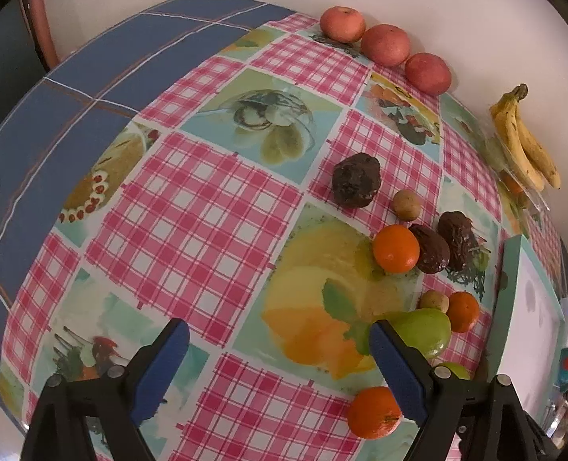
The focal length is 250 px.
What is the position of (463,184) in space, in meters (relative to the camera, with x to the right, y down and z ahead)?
(0.213, -0.059, 0.232)

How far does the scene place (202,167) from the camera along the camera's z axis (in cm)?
17.3

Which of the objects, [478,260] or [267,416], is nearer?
[267,416]

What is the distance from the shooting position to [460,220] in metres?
0.178

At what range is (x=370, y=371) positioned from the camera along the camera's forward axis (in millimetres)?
147

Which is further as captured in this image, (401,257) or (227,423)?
(401,257)

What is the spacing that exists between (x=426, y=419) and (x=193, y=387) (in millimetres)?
130

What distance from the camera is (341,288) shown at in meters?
0.164

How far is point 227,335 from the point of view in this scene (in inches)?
5.43

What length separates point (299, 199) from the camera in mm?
180

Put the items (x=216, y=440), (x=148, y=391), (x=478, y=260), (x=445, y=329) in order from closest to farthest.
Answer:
(x=148, y=391) < (x=216, y=440) < (x=445, y=329) < (x=478, y=260)

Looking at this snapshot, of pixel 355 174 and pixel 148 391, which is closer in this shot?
pixel 148 391

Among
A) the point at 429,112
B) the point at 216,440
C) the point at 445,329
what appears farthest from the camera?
the point at 429,112

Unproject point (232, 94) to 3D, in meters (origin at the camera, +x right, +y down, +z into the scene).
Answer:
(-0.048, -0.131, 0.206)

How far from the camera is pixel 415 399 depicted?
59mm

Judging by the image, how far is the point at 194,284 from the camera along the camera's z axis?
14.4 cm

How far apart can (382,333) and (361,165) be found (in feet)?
0.389

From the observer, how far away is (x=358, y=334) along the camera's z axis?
0.509ft

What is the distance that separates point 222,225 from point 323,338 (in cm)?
10.1

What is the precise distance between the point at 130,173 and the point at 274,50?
0.225 m

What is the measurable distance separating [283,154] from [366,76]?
19.1cm

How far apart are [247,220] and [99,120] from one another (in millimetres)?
185

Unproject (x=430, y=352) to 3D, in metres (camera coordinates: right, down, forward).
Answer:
(0.102, 0.081, 0.131)
